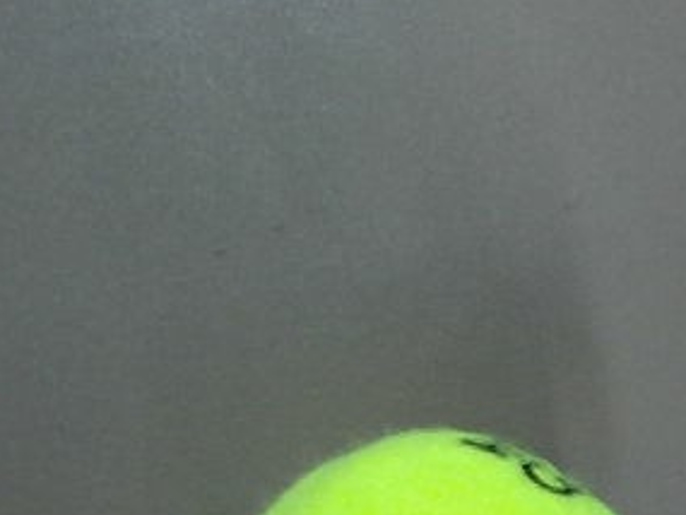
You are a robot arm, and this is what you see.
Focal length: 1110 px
Q: How far is pixel (x=562, y=13) from where the picture was taken?
A. 41.8cm
B. 10.9cm
C. 21.3cm
A: C. 21.3cm
Q: How far is pixel (x=109, y=480) from where the picture was taken?
A. 9.5cm
B. 4.6cm
C. 19.6cm
A: C. 19.6cm
Q: How far is pixel (x=51, y=422) from where the picture was taken?
A. 11.1cm
B. 3.6cm
C. 6.3cm
D. 19.6cm
A: D. 19.6cm
Q: How far is pixel (x=540, y=431) from where the picture was taken?
A. 20.7cm
B. 37.8cm
A: A. 20.7cm
Q: How far is pixel (x=282, y=345) from where the picture was taken?
A. 37.4cm
B. 20.2cm
A: B. 20.2cm
Q: How far is pixel (x=523, y=335) from where the picture was taken?
A. 42.9cm
B. 20.8cm
A: B. 20.8cm
Q: What is the depth value of pixel (x=97, y=412)?
A. 87.8cm
B. 41.6cm
C. 19.7cm
D. 9.3cm
A: C. 19.7cm
